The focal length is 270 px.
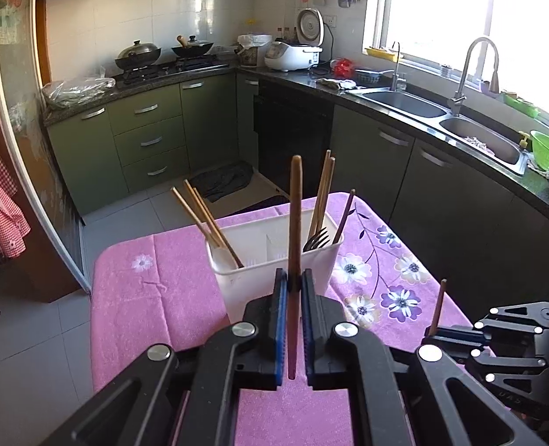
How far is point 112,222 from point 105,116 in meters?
0.702

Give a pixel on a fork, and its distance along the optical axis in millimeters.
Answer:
(317, 240), 306 millimeters

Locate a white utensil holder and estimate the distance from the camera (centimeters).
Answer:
[251,271], 26.2 centimeters

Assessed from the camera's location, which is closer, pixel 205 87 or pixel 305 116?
pixel 305 116

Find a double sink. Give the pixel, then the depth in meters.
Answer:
(426, 108), 1.057 meters

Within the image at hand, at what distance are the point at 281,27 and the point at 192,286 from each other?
6.679 feet

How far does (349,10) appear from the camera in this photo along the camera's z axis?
4.149 feet

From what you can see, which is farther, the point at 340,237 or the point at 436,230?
the point at 436,230

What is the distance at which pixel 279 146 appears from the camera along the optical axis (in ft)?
4.960

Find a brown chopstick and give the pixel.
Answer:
(295,231)

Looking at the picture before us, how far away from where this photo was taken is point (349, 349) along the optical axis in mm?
74

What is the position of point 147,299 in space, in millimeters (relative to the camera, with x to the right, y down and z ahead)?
(-209, 127, 398)

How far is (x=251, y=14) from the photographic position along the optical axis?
1834mm

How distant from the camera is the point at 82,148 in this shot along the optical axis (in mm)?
1264

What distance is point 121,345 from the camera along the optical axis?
0.331m

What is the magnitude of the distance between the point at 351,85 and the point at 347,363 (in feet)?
4.286

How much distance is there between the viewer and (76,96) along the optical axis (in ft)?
3.670

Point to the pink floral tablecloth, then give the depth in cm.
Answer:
(141, 310), 38.2 cm

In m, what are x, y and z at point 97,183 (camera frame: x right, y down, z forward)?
(-1.148, -0.239, 1.459)

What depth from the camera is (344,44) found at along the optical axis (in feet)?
4.690

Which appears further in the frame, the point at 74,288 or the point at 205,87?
the point at 205,87

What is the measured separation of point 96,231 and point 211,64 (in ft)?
4.480
